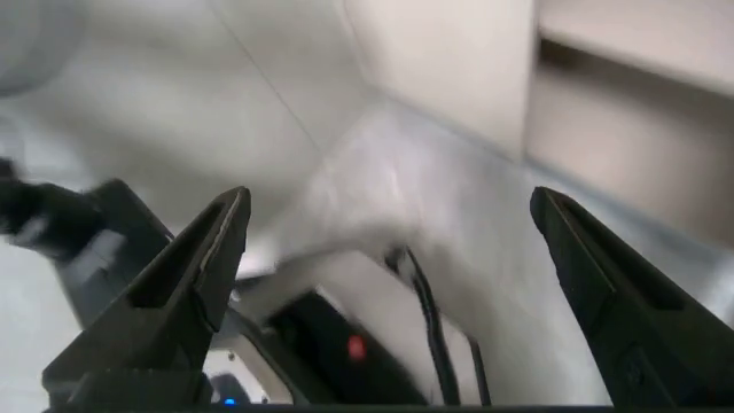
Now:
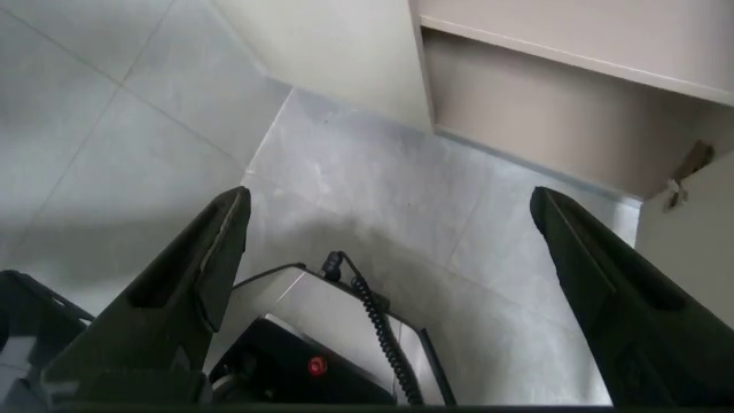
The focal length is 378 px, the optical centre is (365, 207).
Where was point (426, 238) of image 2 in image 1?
[490, 263]
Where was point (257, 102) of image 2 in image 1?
[353, 100]
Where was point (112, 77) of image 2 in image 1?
[243, 43]
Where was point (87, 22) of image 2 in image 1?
out of view
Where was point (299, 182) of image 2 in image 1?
[374, 185]
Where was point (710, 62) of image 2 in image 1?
out of view
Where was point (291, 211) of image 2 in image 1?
[359, 210]
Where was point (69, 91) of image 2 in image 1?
[207, 45]
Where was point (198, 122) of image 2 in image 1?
[299, 104]
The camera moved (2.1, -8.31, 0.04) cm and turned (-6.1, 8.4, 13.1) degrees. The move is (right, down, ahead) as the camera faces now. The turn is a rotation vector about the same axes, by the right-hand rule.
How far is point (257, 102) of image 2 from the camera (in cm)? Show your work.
Match in image 1: (353, 100)
Lens distortion: small
Without the rotation = (353, 100) rotated by (6.1, -8.4, -13.1) degrees = (265, 65)
Parallax in y = 65 - 102 = -37 px
Pixels from centre = 65 - 207 = -142 px
Depth = (focal length · move down - pixels from centre · move ahead) / parallax = (378 · (-8.31) - (-142) · 0.04) / (-37) = (-3141.18 - (-5.68)) / (-37) = -3135.5 / (-37) = 84.7 cm
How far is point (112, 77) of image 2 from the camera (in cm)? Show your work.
Match in image 1: (243, 43)
Lens distortion: small
Without the rotation = (243, 43) rotated by (6.1, -8.4, -13.1) degrees = (126, 23)
Parallax in y = 23 - 77 = -54 px
Pixels from centre = 23 - 207 = -184 px
Depth = (focal length · move down - pixels from centre · move ahead) / parallax = (378 · (-8.31) - (-184) · 0.04) / (-54) = (-3141.18 - (-7.36)) / (-54) = -3133.82 / (-54) = 58.0 cm
